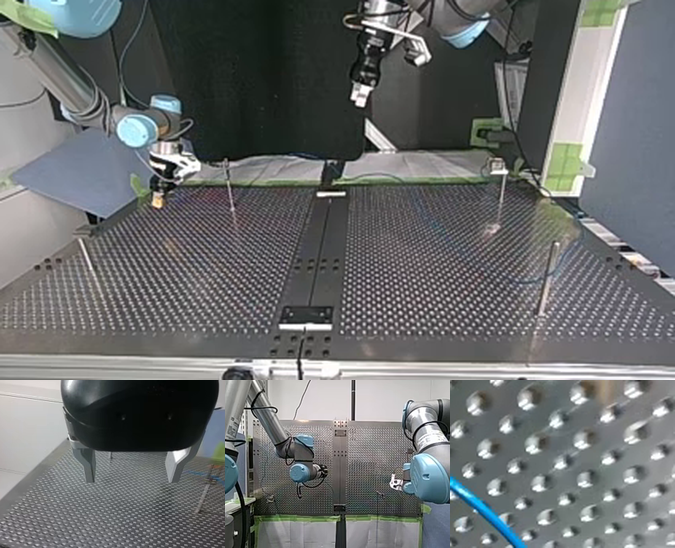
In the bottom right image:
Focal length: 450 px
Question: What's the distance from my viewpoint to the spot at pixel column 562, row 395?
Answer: Approximately 6.8 in

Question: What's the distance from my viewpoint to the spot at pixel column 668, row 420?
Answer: Approximately 7.1 in

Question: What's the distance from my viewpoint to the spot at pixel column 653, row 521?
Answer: Approximately 8.3 in

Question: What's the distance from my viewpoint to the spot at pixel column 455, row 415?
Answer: Approximately 6.9 in

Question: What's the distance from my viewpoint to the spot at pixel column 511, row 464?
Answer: Approximately 7.5 in

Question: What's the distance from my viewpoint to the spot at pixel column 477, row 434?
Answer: Approximately 7.1 in

